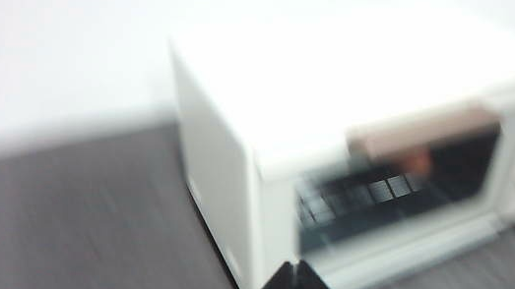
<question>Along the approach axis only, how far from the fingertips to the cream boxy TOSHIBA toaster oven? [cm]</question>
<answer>21.1</answer>
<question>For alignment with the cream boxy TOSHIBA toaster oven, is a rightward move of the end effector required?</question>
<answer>Yes</answer>
